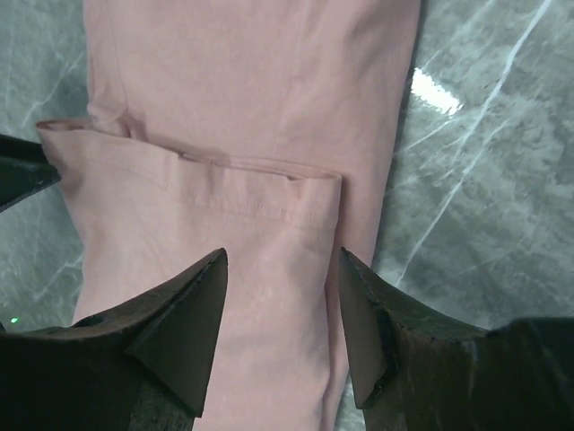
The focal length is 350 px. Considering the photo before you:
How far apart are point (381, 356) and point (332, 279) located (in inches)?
4.61

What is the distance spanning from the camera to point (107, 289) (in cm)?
29.6

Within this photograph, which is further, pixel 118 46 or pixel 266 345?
pixel 118 46

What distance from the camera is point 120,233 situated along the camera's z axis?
27.6cm

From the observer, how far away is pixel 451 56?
0.495 feet

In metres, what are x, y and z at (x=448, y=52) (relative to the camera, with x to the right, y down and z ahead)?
(0.067, -0.070, 0.151)

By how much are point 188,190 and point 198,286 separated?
127 mm

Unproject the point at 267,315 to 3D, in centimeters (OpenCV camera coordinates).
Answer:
(-1.5, 5.8, 20.0)

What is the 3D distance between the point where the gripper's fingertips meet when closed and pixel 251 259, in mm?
58

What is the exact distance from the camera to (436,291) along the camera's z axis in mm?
174

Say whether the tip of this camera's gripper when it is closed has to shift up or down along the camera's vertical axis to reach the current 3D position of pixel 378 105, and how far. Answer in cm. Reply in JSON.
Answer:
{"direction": "up", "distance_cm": 6.7}

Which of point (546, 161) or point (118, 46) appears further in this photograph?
point (118, 46)

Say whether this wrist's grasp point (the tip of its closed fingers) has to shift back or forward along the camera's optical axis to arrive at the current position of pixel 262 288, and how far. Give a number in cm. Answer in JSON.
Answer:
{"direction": "forward", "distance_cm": 5.1}

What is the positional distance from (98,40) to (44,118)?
0.122 meters

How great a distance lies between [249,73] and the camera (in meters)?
0.202

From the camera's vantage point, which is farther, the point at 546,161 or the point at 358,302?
the point at 546,161

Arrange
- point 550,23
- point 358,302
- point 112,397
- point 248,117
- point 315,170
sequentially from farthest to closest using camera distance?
point 248,117 → point 315,170 → point 550,23 → point 358,302 → point 112,397

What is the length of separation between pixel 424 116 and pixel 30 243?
1.408 feet

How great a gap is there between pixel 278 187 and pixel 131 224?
134 millimetres

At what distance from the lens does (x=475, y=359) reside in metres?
0.042

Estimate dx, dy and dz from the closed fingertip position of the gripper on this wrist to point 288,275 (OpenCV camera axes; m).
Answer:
(0.002, 0.014, 0.038)

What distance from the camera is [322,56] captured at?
0.158m

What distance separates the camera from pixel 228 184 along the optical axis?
0.208 metres

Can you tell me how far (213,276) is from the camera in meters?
0.121

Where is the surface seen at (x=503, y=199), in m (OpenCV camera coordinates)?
(0.091, -0.006, 0.152)

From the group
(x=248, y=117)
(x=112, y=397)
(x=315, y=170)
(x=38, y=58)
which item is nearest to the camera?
(x=112, y=397)

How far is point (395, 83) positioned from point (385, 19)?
0.027 metres
